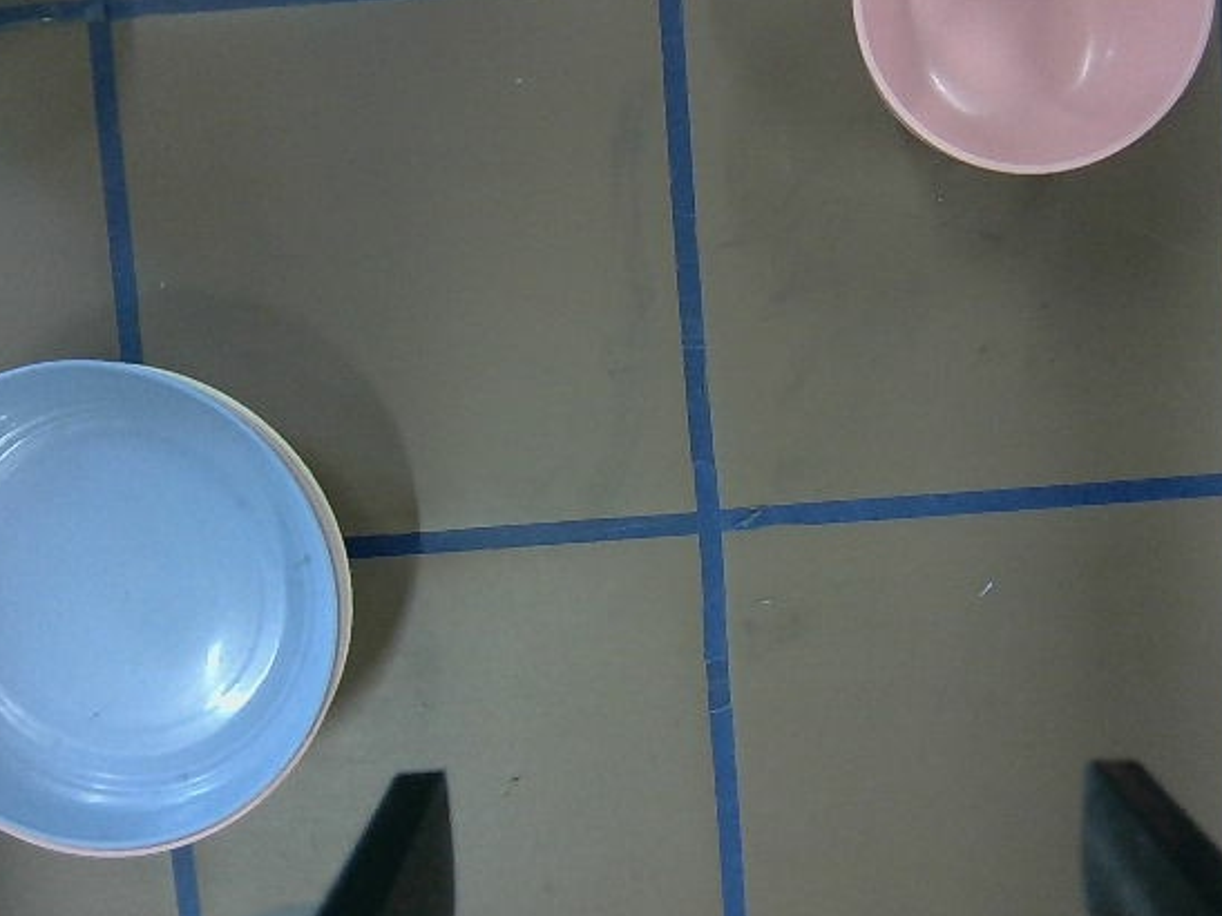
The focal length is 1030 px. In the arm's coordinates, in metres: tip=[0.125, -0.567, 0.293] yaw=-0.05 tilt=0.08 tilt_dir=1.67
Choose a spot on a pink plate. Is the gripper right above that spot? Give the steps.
Pink plate: at (1033, 14)
Spot straight below the gripper: (722, 539)
Gap right in the image ≈ 0.133 m
Gap up in the image ≈ 0.222 m
Image right, in the arm's axes = (cos(yaw), sin(yaw)) = (cos(-0.05), sin(-0.05)) = (0.999, -0.050)
Image up, in the arm's axes = (-sin(yaw), cos(yaw)) = (0.050, 0.999)
Move = gap right · image right + gap up · image up = 0.133 · (0.999, -0.050) + 0.222 · (0.050, 0.999) = (0.144, 0.215) m
Target = tip + move = (0.125, -0.567) + (0.144, 0.215) = (0.269, -0.352) m
Length of the move = √(0.144² + 0.215²) = 0.259 m
Lined up (within 0.02 m)? 0.259 ≥ 0.02, so no
